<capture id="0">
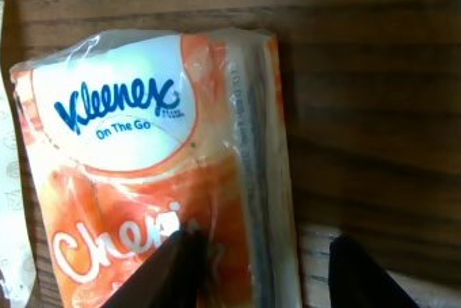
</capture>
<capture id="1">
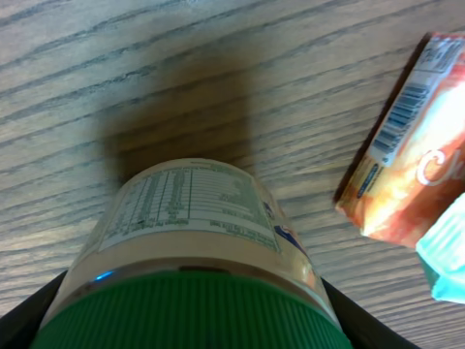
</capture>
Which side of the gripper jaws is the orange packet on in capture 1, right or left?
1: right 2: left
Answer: 1
